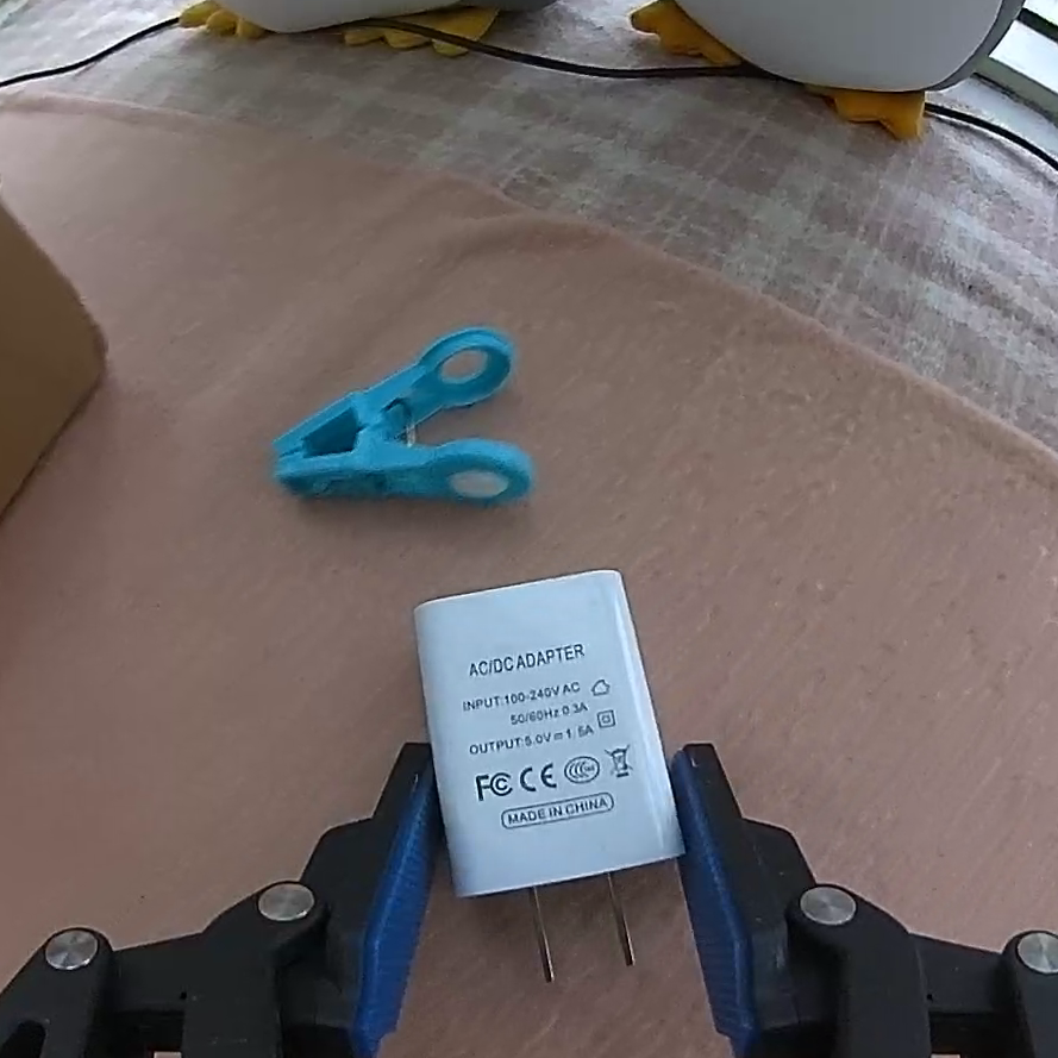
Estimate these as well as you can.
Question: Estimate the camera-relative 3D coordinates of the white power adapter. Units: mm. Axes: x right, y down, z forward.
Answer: (-1, 25, 103)

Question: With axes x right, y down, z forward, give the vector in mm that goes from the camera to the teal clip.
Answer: (-38, -24, 136)

